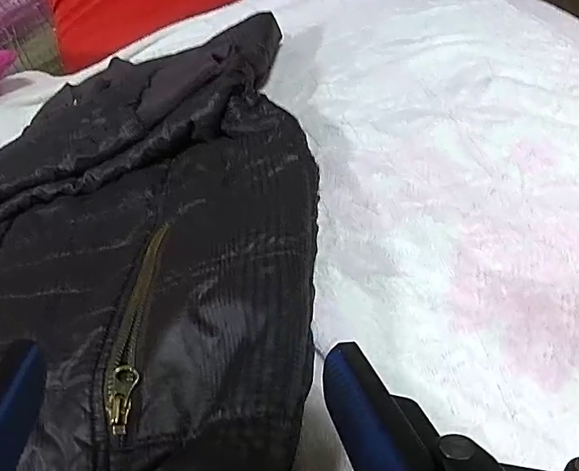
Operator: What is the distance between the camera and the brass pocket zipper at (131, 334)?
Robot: 222 millimeters
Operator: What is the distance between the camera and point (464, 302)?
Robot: 226 millimeters
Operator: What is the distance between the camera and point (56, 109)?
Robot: 610 millimeters
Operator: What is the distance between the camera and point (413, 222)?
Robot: 272 millimeters
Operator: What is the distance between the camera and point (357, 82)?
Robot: 406 millimeters
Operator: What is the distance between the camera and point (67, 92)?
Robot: 657 millimeters
